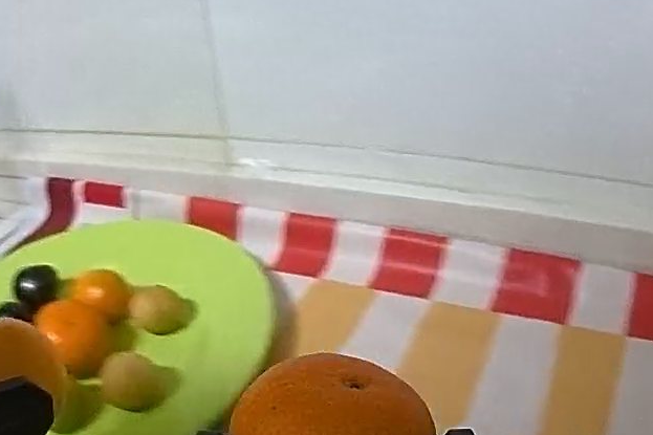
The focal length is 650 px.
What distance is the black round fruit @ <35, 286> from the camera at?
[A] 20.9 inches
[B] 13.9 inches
[B] 13.9 inches
